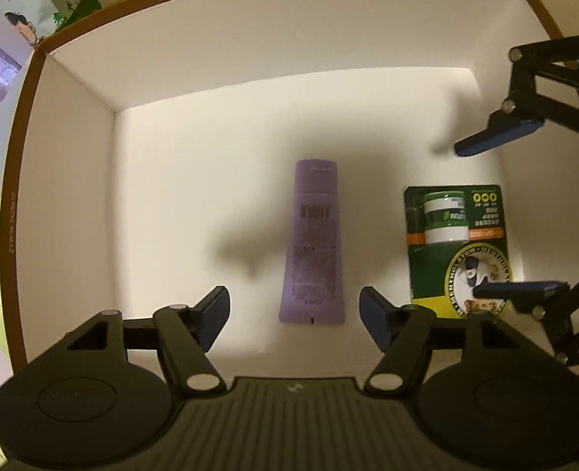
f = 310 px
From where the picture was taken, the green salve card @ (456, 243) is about 200 mm away.
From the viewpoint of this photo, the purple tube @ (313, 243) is 201 mm away.
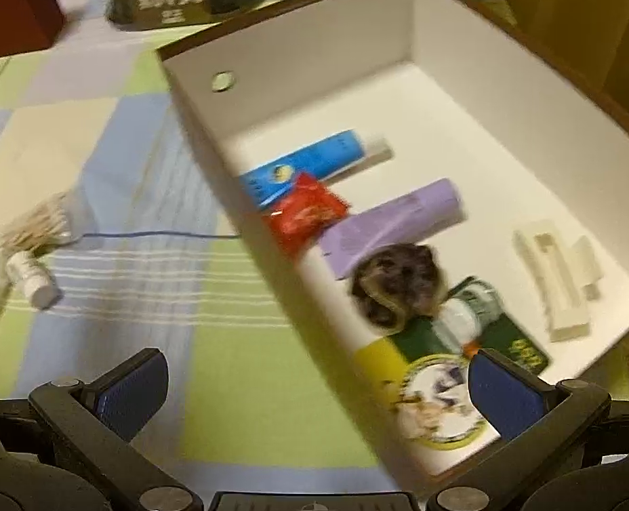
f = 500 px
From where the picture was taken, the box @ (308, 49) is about 423 mm away.
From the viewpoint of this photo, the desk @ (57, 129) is 484 mm away.
